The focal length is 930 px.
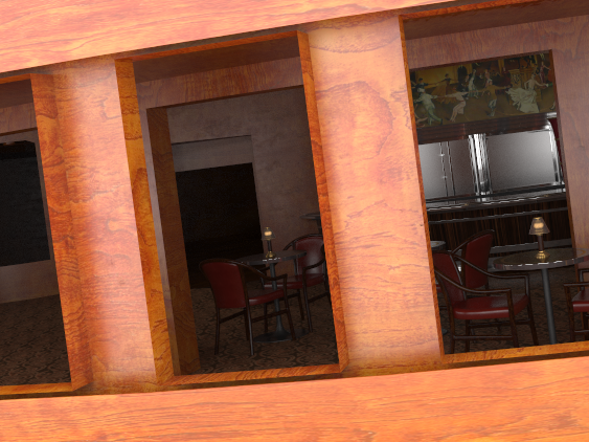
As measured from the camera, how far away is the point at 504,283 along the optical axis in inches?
471

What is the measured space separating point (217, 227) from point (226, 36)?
2467cm

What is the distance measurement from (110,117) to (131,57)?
36 cm

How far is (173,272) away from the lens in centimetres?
725

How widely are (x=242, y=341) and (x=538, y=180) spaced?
29.2 ft

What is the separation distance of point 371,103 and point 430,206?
9255 millimetres

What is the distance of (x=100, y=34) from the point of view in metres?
4.04

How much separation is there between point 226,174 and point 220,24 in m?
25.0

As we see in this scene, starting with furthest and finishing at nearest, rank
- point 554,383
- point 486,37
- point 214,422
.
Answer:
1. point 486,37
2. point 214,422
3. point 554,383

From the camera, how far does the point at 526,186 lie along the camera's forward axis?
15.7 meters

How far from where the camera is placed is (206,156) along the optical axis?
1586 centimetres

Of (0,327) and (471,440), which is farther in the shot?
(0,327)

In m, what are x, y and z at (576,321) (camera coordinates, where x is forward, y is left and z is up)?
(7.14, -2.21, -0.79)

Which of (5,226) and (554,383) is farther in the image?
(5,226)

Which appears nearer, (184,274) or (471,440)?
(471,440)

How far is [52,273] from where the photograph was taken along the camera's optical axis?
1432cm

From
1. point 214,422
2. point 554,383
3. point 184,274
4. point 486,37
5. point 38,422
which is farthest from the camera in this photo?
point 184,274

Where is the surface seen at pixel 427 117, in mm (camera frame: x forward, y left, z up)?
(15508, -2243, 1742)

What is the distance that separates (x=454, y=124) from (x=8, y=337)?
8100 millimetres

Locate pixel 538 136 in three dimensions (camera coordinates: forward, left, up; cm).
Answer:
(1566, -420, 145)

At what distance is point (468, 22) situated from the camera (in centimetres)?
573

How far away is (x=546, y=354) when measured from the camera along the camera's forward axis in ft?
12.6

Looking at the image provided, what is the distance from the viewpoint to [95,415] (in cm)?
425
